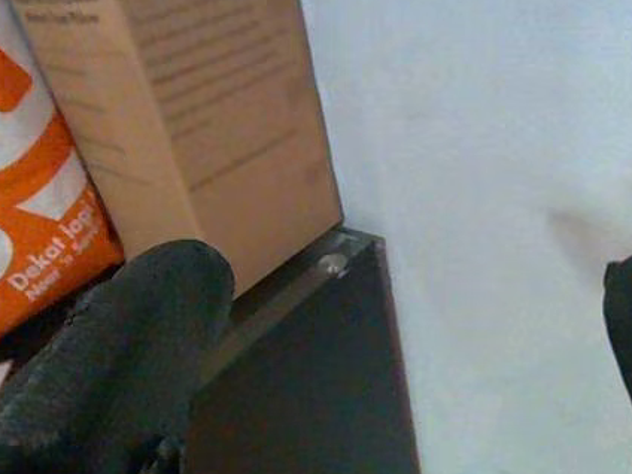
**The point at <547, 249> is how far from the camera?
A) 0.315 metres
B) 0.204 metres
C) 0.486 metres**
C

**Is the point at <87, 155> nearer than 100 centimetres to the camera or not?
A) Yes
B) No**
A

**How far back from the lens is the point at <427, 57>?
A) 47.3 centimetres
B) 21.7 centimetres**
A

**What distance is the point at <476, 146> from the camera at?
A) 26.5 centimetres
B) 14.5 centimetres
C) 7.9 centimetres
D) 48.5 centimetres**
D

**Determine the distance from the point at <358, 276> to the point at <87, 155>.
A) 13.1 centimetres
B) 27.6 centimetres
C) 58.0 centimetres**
B

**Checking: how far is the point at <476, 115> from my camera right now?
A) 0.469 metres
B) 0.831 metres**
A

